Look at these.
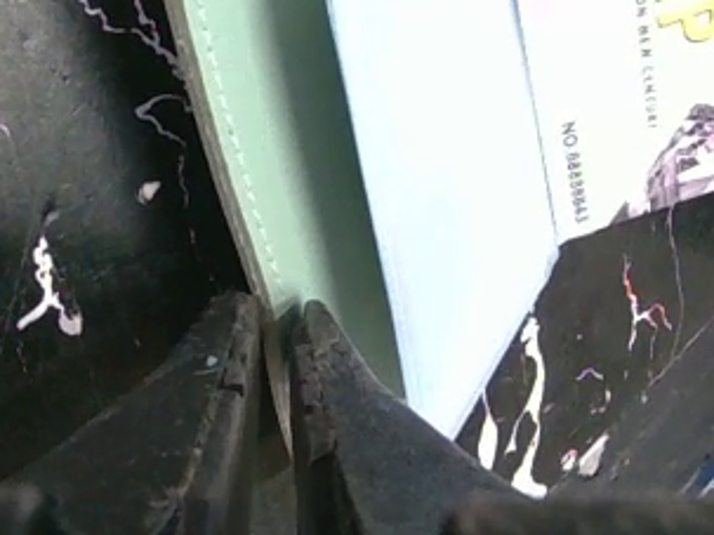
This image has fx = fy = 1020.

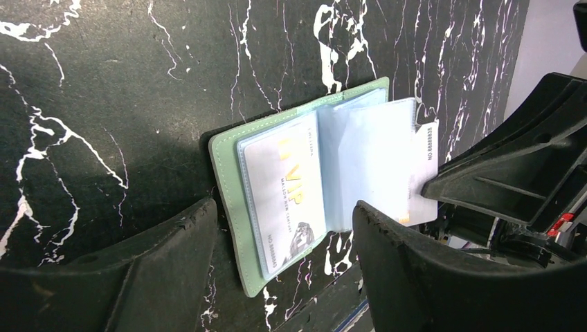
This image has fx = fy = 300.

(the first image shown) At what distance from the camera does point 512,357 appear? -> 22.9 cm.
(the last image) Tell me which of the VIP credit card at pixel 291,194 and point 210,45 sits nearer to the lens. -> Point 210,45.
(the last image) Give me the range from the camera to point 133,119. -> 11.8 cm.
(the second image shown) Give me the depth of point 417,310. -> 7.4 cm.
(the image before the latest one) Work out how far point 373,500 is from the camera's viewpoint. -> 7.6 cm.
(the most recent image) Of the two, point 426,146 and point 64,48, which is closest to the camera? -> Point 64,48.
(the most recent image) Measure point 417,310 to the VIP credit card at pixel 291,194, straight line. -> 11.4 cm.
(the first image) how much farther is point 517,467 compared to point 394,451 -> 16.1 cm.
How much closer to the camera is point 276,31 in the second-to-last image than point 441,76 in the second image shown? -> 18.1 cm.
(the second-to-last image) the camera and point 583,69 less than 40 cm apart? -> Yes.
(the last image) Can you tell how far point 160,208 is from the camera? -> 13.6 cm.
